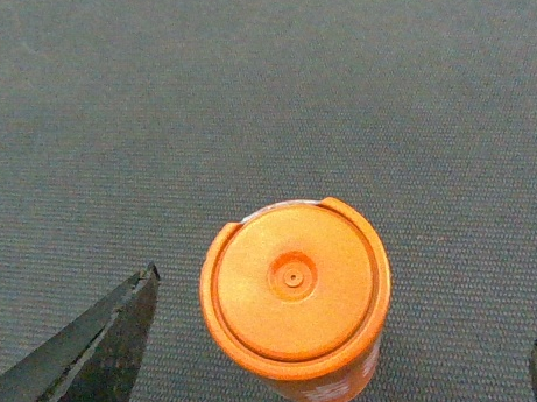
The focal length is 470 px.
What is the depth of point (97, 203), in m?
0.234
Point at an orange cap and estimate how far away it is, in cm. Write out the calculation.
Position in the image: (295, 277)
Endpoints: (248, 369), (355, 210)
Size in pixels = sqrt((355 - 248)^2 + (369 - 210)^2) = 192 px
True size: about 4.5 cm
Depth = focal length * true size / size in pixels = 470 * 4.5 / 192 = 11.0 cm
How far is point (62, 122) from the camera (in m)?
0.269
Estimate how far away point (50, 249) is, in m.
0.222
